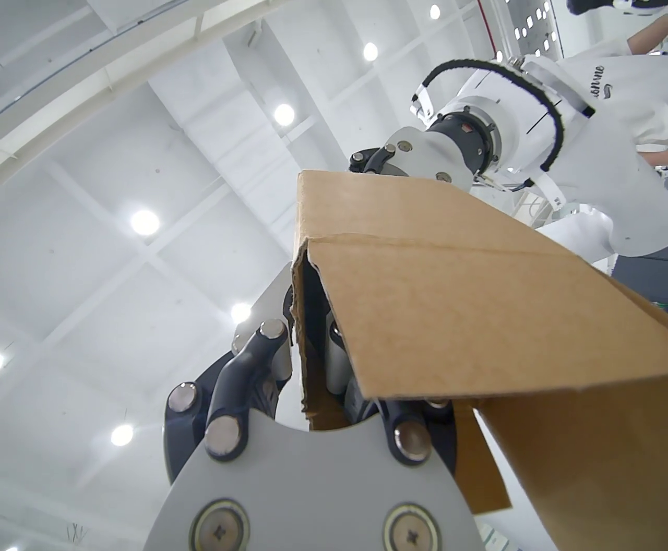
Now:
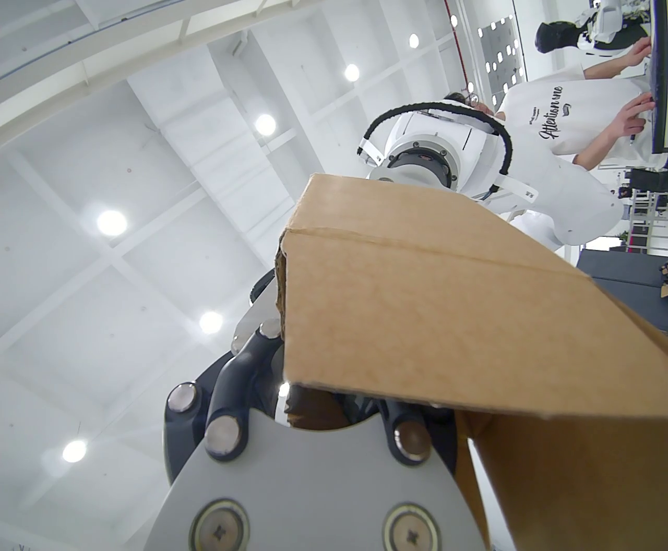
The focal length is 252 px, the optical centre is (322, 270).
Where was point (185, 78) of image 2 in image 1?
[203, 74]
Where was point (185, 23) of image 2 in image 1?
[199, 19]
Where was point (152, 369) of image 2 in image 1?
[190, 357]
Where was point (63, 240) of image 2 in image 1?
[102, 240]
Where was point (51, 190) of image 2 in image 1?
[88, 194]
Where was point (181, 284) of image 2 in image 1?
[212, 277]
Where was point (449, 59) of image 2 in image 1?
[474, 28]
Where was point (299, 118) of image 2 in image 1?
[317, 105]
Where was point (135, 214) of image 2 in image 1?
[166, 213]
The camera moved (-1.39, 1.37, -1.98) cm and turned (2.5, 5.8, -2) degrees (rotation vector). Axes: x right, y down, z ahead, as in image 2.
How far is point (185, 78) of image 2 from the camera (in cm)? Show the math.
In image 1: (203, 74)
Lens distortion: too large to triangulate
Depth by eye ≈ 447.0 cm
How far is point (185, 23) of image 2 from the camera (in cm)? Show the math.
In image 1: (199, 19)
Lens distortion: too large to triangulate
Depth by eye ≈ 397.5 cm
